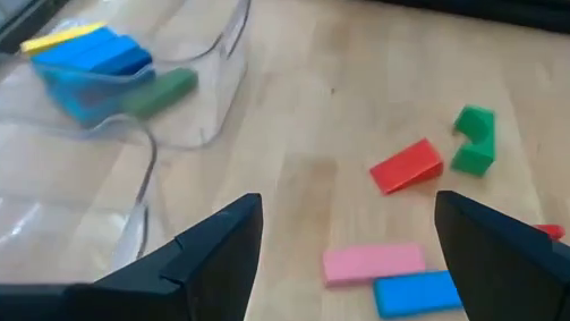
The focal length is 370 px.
> Suppose the robot is aiming for the green block at pixel (x=474, y=159) but is positioned above the yellow block at pixel (x=37, y=44) by mistake. To fix this, should it move right or left?
right
> Moving a pointer leftward across the image, is the green block at pixel (x=474, y=159) reached after the yellow block at pixel (x=37, y=44)?
no
